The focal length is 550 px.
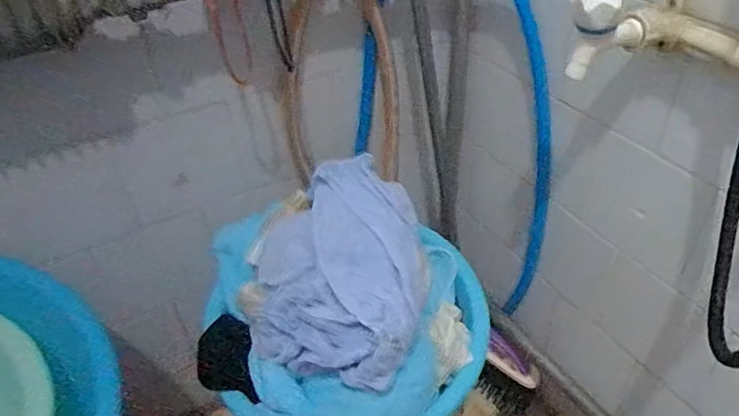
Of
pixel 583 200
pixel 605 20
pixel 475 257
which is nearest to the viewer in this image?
pixel 605 20

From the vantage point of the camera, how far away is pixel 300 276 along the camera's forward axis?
0.57m

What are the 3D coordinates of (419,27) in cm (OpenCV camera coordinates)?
(7.0, -25.4, 76.6)

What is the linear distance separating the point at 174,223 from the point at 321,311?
1.174 ft

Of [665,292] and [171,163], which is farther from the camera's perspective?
[171,163]

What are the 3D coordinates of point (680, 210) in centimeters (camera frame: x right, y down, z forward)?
(34.7, 0.3, 60.0)

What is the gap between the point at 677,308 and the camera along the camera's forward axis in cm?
64.4

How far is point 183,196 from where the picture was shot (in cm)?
78.4

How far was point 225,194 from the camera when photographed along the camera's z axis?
0.81m

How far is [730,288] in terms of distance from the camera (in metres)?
0.54

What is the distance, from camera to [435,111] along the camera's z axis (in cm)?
86.6

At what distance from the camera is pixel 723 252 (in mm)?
521

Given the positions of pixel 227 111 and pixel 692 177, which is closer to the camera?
pixel 692 177

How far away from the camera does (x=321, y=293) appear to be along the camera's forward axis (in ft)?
1.78

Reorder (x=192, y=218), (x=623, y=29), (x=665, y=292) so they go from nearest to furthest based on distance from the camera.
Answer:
(x=623, y=29) → (x=665, y=292) → (x=192, y=218)

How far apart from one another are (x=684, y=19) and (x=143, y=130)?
594 mm

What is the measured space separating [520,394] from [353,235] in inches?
24.20

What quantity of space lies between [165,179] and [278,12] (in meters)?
0.29

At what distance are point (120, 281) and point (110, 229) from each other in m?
0.10

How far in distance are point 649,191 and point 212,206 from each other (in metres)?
0.59

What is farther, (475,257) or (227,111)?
(475,257)

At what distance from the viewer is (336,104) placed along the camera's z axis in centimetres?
80.2

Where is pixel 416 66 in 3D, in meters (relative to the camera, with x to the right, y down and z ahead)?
(0.071, -0.212, 0.819)
